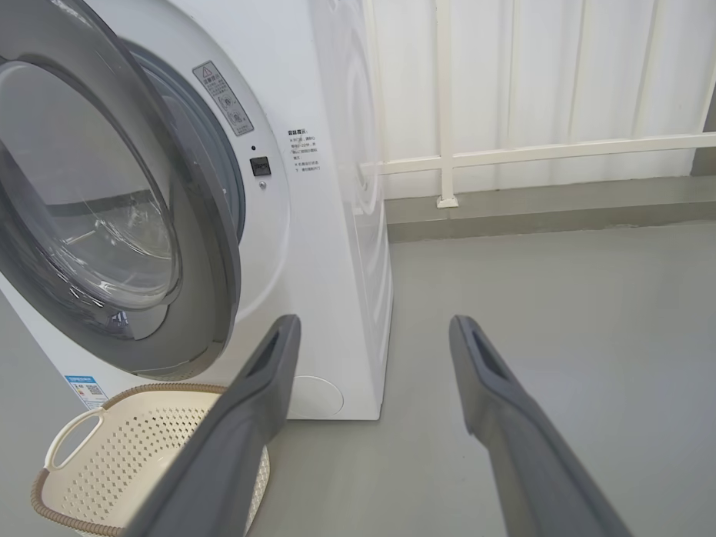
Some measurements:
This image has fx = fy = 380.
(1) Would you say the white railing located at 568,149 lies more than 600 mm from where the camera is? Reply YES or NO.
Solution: YES
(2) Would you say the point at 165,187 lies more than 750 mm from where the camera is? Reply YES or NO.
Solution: NO
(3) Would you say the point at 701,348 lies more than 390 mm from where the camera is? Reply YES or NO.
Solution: YES
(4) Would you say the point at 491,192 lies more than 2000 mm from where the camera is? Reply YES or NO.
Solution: NO
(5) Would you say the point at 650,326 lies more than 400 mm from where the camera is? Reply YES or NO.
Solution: YES
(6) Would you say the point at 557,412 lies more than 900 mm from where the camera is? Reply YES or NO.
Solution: NO
